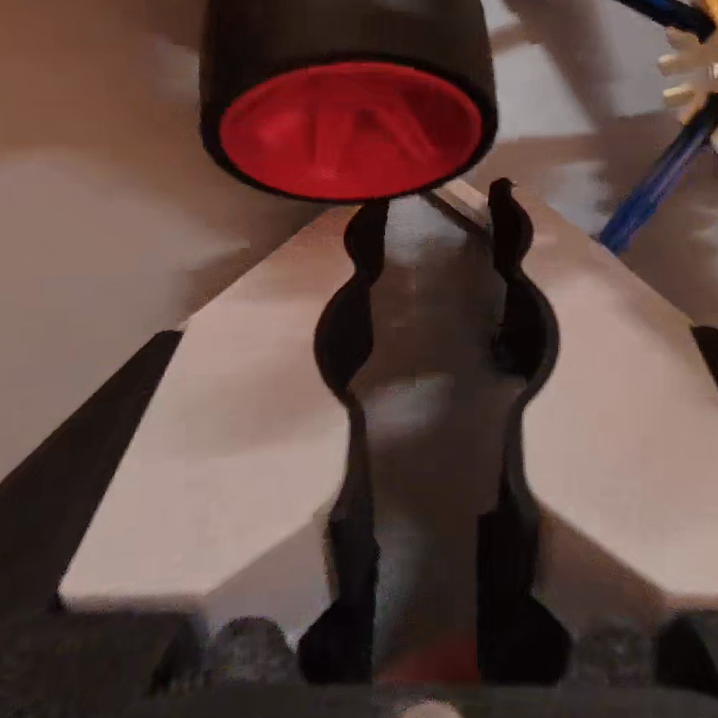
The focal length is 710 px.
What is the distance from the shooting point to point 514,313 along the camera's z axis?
0.11 m

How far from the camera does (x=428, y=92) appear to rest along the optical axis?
0.09 meters

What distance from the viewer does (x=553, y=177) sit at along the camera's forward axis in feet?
0.51

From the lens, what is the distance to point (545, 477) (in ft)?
0.24

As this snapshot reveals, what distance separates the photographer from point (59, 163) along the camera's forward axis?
14.9 centimetres

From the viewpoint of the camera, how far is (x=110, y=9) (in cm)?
15.4

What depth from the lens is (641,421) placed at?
0.08 m

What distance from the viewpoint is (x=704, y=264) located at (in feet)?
0.51

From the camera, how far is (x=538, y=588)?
0.08 m
